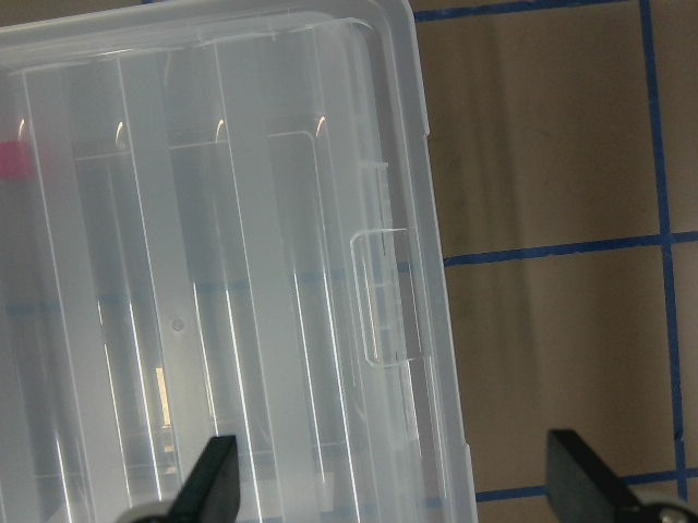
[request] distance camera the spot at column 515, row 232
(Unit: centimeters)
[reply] 49.7 cm.
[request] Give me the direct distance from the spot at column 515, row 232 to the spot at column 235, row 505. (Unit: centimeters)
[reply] 41.4 cm.
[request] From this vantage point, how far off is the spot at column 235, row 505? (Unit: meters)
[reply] 0.142 m.
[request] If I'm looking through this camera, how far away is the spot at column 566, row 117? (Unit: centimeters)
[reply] 49.1 cm.
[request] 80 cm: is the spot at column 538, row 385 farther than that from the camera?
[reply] Nope.
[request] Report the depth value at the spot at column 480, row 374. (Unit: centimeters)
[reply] 50.4 cm.
